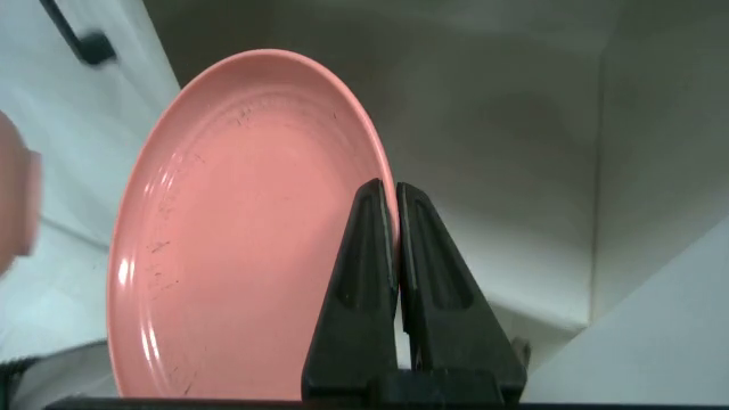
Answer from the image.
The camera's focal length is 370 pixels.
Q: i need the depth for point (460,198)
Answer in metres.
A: The camera is 0.413m from point (460,198).
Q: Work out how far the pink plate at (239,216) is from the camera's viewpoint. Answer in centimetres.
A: The depth is 17.1cm.
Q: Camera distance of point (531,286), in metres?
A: Close to 0.343m.
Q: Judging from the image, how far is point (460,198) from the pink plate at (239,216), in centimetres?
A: Roughly 29.3cm.
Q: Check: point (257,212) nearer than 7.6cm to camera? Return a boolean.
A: False
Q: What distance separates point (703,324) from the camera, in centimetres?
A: Approximately 18.1cm.
